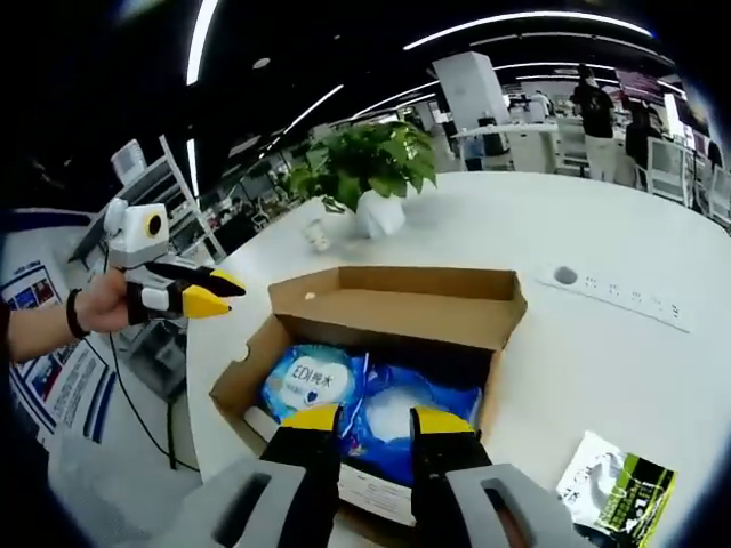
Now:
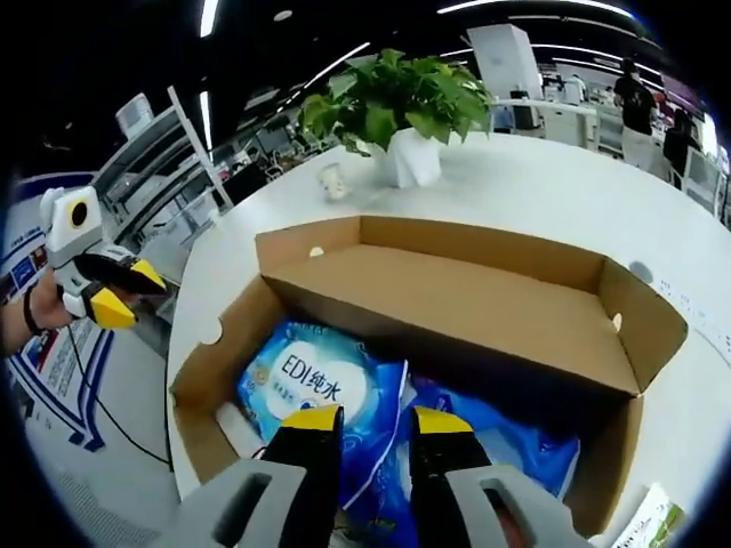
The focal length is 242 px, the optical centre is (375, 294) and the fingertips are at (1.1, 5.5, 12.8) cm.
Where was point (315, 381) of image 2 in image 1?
[316, 378]
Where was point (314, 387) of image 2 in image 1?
[316, 381]
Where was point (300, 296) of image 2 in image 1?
[302, 326]
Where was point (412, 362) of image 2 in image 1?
[373, 353]
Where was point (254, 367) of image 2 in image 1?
[271, 378]
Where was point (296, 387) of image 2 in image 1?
[303, 384]
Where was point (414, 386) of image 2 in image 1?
[375, 369]
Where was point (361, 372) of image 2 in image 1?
[345, 368]
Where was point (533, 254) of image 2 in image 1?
[463, 280]
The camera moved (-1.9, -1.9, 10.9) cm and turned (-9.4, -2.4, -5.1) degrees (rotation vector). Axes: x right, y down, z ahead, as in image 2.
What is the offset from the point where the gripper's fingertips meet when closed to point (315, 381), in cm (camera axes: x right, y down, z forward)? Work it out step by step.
Match in image 1: (316, 378)
Lens distortion: small
With the camera's turn undone = (316, 378) rotated by (9.4, 2.4, 5.1) degrees = (324, 330)
Shift in y = 330 − 381 = -51 px
Pixels from centre = 330 − 294 = 36 px
Depth = (focal length × move down − pixels from centre × move ahead) / shift = (242 × (-1.9) − 36 × 10.9) / (-51) = (-459.8 − 392.4) / (-51) = -852.2 / (-51) = 16.7 cm
Right of the camera ≈ -4.4 cm
Down from the camera ≈ 6.5 cm
Offset = (right, down, depth) − fingertips = (-4.4, 6.5, 16.7) − (1.1, 5.5, 12.8) = (-5.5, 1.0, 3.9) cm
Between the fingers? no
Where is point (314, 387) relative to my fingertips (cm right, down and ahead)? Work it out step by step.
Match in image 1: (316, 381)
Lens distortion: small
With the camera's turn undone = (316, 381) rotated by (9.4, 2.4, 5.1) degrees = (323, 333)
Shift in y = 333 − 387 = -54 px
Pixels from centre = 333 − 294 = 39 px
Depth = (focal length × move down − pixels from centre × move ahead) / shift = (242 × (-1.9) − 39 × 10.9) / (-54) = (-459.8 − 425.1) / (-54) = -884.9 / (-54) = 16.4 cm
Right of the camera ≈ -4.4 cm
Down from the camera ≈ 6.8 cm
Offset = (right, down, depth) − fingertips = (-4.4, 6.8, 16.4) − (1.1, 5.5, 12.8) = (-5.5, 1.3, 3.6) cm
Between the fingers? no
